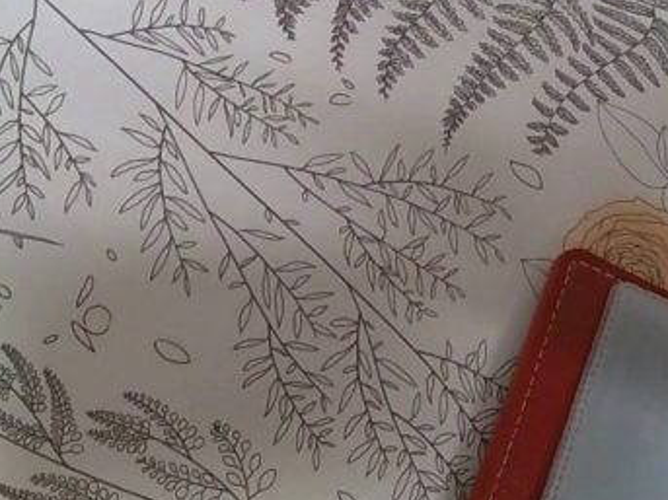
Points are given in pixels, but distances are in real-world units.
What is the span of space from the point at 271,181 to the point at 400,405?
56mm

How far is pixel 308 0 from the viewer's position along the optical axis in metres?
0.18

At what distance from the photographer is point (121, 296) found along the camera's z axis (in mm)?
156

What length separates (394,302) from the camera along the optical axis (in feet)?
0.54

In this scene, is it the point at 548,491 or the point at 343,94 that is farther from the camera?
the point at 343,94

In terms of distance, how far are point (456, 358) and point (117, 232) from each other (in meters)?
0.08

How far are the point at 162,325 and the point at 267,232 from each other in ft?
0.10

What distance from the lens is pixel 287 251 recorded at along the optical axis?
165 millimetres

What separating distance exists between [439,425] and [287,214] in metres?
0.06

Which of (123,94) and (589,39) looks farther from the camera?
(589,39)

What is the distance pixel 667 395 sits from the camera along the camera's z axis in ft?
0.56

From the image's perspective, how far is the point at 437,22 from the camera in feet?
0.61

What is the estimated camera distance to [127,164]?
16.4cm

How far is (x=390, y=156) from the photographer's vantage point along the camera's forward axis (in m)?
0.17

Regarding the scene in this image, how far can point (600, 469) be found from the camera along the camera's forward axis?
0.16 meters

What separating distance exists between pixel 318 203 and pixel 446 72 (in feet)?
0.15

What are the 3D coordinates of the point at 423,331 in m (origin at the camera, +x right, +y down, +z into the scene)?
(0.019, 0.018, 0.165)

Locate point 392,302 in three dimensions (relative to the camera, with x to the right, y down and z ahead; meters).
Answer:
(0.013, 0.012, 0.166)

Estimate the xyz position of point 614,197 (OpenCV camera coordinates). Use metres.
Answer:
(0.066, -0.012, 0.181)

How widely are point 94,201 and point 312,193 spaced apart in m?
0.05
